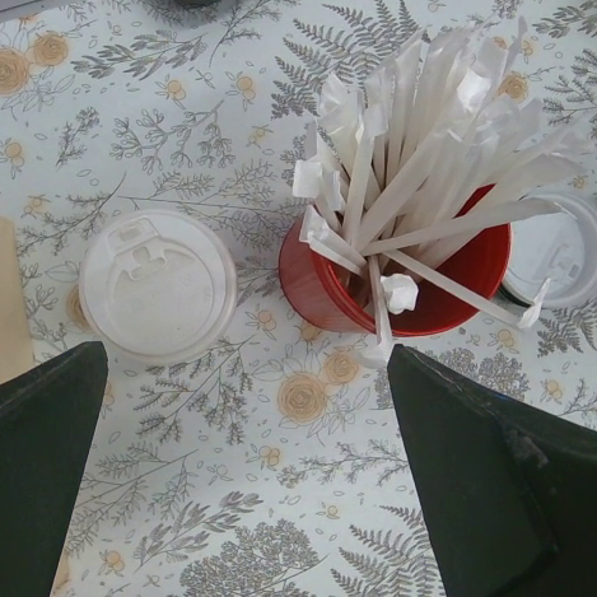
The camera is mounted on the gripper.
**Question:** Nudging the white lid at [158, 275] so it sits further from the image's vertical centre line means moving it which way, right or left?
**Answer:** left

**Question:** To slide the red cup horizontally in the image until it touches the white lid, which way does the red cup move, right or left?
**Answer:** left

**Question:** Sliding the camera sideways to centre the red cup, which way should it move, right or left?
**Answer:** right

